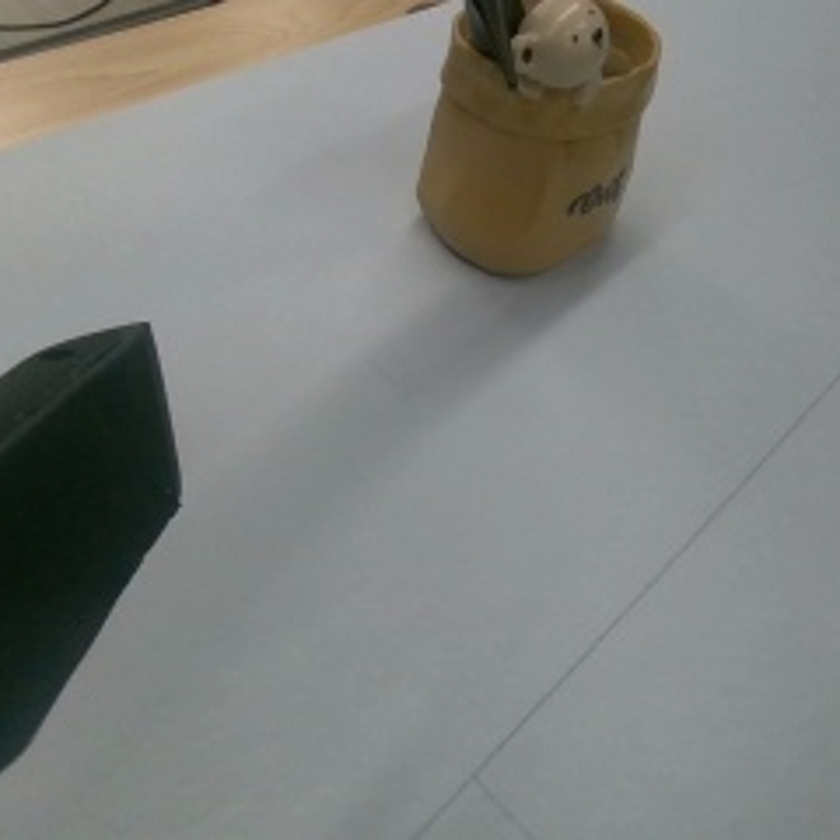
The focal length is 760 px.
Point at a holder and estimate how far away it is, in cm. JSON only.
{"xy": [537, 148], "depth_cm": 25.2}
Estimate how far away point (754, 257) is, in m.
0.325
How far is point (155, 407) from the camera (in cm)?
7.9
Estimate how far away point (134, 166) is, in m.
0.307
